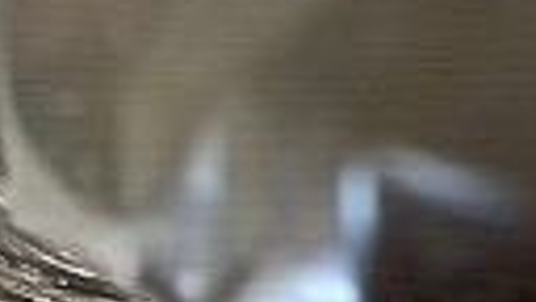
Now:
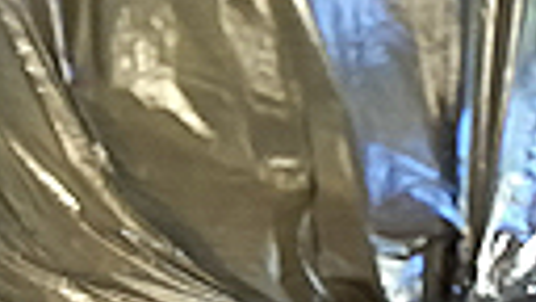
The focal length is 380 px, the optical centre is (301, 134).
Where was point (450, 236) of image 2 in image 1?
out of view
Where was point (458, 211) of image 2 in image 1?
out of view
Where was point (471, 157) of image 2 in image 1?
out of view
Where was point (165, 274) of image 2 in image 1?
out of view
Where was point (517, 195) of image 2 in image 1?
out of view
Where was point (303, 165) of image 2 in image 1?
out of view
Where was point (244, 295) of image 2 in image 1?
out of view
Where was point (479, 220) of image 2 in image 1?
out of view
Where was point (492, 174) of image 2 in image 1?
out of view
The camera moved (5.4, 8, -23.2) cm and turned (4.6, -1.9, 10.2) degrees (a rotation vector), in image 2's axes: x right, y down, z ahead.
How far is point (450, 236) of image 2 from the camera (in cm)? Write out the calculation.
Match in image 1: out of view, so can't triangulate
Depth ≈ 13.2 cm
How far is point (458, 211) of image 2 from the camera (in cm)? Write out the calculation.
Match in image 1: out of view, so can't triangulate
Depth ≈ 12.9 cm
